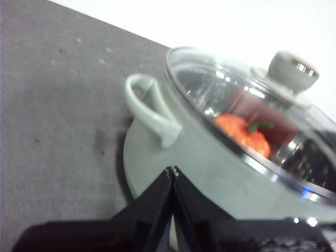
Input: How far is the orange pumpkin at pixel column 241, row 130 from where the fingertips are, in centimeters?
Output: 18.4 centimeters
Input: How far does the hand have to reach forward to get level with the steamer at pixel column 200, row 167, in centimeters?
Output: 4.6 centimeters
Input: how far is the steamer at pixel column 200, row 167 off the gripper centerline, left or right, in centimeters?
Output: Right 2.2 centimeters
